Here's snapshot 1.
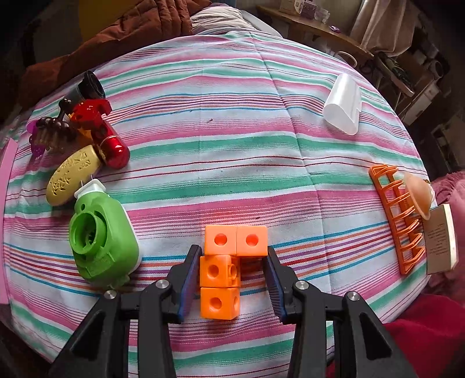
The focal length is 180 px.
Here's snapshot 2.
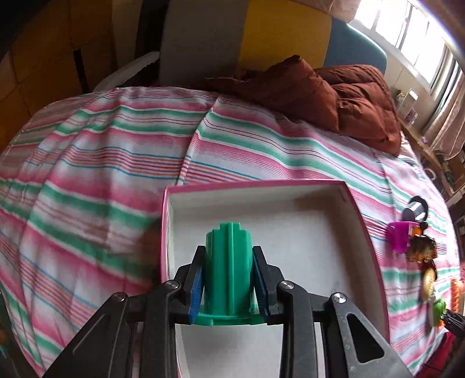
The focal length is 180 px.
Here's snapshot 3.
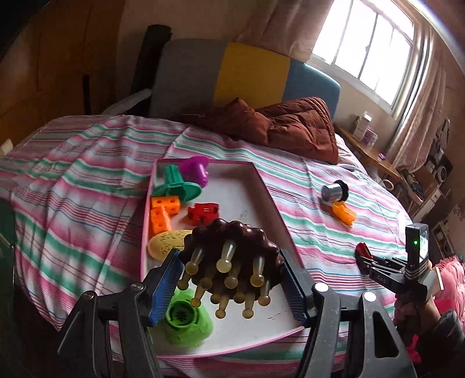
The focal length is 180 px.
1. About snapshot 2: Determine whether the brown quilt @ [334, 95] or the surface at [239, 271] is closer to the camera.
the surface at [239, 271]
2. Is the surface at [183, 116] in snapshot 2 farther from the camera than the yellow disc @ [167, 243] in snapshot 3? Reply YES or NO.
YES
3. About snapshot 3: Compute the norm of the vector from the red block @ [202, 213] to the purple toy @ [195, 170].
0.080 m
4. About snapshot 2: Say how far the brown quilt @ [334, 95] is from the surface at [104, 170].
0.393 m
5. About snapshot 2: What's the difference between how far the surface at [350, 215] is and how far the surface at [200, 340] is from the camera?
0.054 m
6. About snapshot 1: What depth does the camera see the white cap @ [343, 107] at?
0.164 m
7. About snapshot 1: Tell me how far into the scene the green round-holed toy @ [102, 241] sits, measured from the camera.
0.084 m
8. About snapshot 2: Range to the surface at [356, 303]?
0.127 m
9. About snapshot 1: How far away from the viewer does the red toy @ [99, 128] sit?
0.132 m
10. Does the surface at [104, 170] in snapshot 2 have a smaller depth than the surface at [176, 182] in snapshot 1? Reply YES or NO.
NO
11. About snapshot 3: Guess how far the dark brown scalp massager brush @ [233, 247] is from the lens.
0.088 m
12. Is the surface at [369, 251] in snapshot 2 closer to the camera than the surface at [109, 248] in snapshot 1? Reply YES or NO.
NO
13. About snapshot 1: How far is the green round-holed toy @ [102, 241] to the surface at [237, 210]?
0.098 m
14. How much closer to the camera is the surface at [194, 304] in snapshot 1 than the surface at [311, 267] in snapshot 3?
0.129 m
